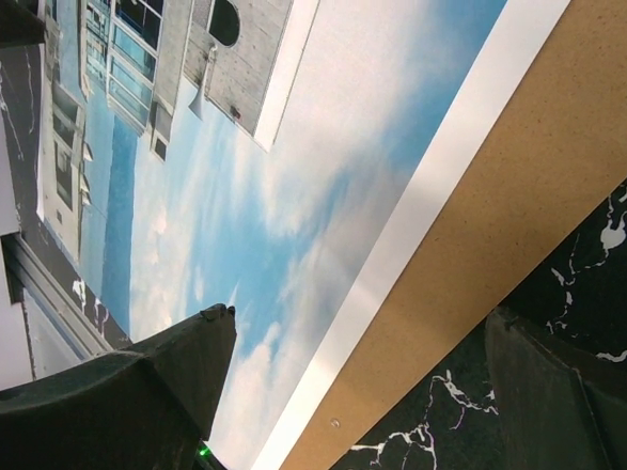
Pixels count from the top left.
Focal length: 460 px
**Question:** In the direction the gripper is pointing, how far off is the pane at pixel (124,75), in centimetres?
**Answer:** 15cm

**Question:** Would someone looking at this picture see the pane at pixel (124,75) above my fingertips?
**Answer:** Yes

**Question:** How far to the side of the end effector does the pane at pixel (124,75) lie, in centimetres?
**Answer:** Left: 12cm

